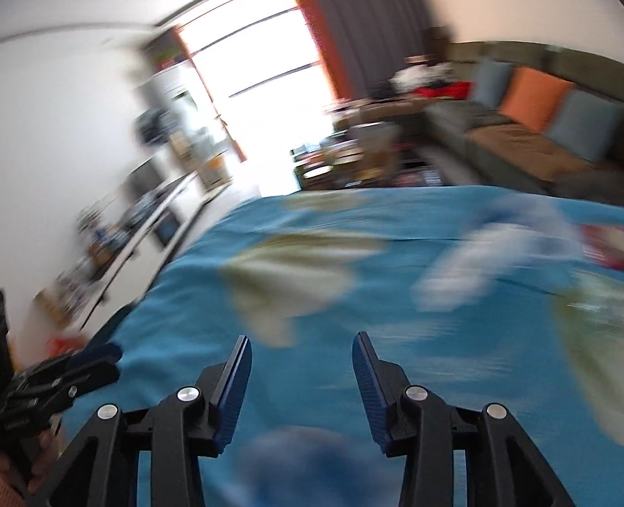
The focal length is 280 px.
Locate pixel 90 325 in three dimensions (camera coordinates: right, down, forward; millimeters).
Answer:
(-1275, 389, 1190)

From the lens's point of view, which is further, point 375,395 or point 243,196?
point 243,196

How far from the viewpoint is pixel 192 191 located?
261.4 centimetres

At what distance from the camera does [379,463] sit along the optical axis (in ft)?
0.387

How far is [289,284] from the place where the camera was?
0.254 metres

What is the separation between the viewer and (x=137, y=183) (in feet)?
7.180

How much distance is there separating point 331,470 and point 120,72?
3676 mm

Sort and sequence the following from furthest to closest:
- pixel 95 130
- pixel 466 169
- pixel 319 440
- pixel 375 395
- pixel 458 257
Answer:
pixel 95 130, pixel 466 169, pixel 458 257, pixel 319 440, pixel 375 395

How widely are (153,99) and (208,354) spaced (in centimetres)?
358.9

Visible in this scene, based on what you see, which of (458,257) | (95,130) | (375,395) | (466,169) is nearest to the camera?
(375,395)

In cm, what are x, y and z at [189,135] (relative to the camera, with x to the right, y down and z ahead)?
(-140.1, -140.5, 282.7)

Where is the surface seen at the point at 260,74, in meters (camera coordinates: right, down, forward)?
(-0.634, -2.345, 3.045)

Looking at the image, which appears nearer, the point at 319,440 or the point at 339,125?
the point at 319,440

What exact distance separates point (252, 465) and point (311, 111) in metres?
3.796

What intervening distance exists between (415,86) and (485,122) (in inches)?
49.39

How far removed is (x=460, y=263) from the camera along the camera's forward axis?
0.664 ft

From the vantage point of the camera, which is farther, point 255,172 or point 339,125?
point 255,172

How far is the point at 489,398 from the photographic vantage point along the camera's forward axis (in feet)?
0.390

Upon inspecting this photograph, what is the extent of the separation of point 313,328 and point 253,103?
3.779 m

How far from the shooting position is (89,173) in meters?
1.689

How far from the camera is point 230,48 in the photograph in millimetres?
2789

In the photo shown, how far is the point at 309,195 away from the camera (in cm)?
38.9

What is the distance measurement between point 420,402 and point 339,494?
10.0cm
